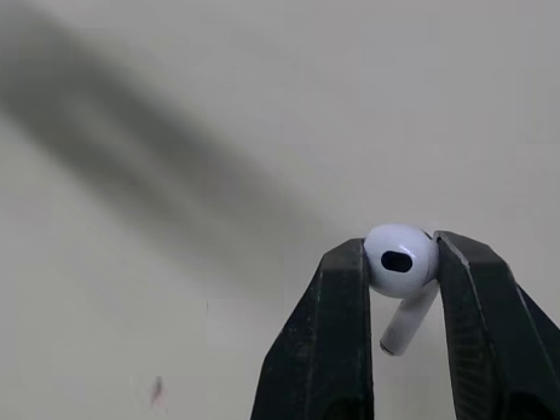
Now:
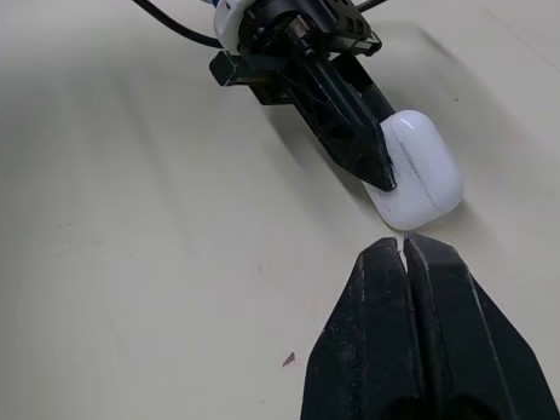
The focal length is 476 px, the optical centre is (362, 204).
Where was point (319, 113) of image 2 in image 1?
moved
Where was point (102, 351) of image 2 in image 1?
out of view
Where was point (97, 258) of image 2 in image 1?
out of view
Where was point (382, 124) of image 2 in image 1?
moved
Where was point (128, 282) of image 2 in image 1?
out of view
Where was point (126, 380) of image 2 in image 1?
out of view
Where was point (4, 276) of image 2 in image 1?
out of view
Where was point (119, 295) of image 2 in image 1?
out of view
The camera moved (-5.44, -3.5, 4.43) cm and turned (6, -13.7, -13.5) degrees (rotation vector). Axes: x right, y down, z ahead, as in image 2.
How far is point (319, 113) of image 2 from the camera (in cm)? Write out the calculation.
Same point in image 1: it moved, so can't triangulate
Depth ≈ 23.2 cm
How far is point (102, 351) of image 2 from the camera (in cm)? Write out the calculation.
Same point in image 1: out of view, so can't triangulate
Depth ≈ 20.1 cm
